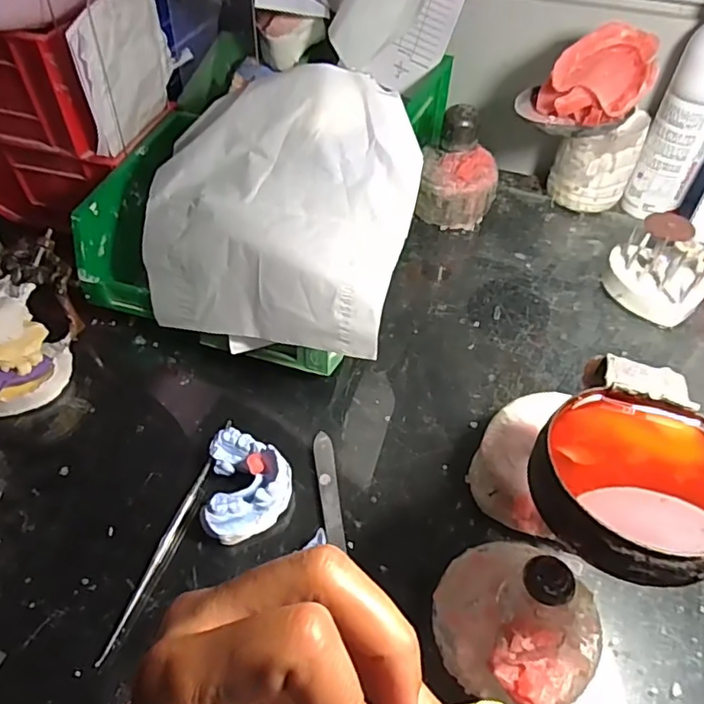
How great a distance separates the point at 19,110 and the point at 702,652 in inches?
22.01

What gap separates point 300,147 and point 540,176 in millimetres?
303

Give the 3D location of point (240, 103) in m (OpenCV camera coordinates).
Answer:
(-0.073, -0.161, 0.378)

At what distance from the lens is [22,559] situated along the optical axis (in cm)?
32.4

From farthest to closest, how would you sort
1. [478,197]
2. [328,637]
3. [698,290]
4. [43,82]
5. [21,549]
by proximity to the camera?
[478,197]
[698,290]
[43,82]
[21,549]
[328,637]

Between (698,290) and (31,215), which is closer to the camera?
(698,290)

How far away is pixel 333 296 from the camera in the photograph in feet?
1.075

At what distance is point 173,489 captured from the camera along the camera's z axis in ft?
1.167

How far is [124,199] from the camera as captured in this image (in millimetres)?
435

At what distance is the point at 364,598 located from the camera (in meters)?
0.163

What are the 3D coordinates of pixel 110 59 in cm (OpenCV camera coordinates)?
(-16.7, -20.1, 39.6)

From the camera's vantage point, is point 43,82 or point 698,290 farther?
point 698,290

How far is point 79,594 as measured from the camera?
311 mm

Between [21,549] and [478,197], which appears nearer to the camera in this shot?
[21,549]

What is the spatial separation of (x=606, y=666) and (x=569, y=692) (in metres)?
0.064

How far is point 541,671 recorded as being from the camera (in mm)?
235

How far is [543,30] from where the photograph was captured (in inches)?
20.67

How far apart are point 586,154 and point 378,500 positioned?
1.131ft

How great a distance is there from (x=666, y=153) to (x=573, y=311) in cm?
15.6

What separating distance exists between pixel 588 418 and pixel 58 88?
15.49 inches

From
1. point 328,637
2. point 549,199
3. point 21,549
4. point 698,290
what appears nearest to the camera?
point 328,637

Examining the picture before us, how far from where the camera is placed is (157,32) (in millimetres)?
441

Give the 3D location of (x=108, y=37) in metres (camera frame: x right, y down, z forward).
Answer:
(-0.164, -0.211, 0.387)
